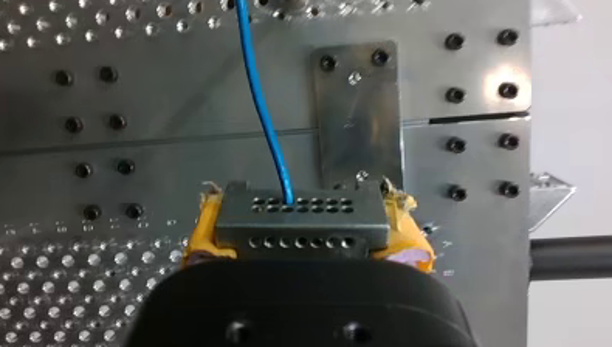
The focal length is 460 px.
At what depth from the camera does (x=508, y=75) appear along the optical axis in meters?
0.274

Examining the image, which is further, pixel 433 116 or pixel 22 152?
pixel 22 152

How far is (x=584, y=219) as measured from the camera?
32.2 cm

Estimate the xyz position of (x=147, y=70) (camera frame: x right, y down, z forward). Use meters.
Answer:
(-0.100, -0.065, 0.295)

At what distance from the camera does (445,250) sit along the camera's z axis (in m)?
0.300

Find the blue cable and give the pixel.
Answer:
[261, 103]

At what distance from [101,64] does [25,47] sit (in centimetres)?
5.2

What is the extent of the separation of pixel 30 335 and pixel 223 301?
347 mm

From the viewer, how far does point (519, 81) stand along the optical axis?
274 millimetres

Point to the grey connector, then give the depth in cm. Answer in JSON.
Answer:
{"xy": [299, 225], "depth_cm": 12.2}

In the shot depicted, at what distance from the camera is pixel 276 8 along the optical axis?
0.916ft

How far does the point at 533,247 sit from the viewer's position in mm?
323

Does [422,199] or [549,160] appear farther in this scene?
[549,160]

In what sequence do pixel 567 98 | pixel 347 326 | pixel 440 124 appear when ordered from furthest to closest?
1. pixel 567 98
2. pixel 440 124
3. pixel 347 326

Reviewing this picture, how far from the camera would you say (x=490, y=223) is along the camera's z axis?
29.3 centimetres

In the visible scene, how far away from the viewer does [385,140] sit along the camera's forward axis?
28.6 cm

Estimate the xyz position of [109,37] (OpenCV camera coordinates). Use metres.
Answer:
(-0.123, -0.085, 0.293)

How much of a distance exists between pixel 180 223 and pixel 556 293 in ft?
0.892

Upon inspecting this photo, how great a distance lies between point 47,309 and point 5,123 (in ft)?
0.453
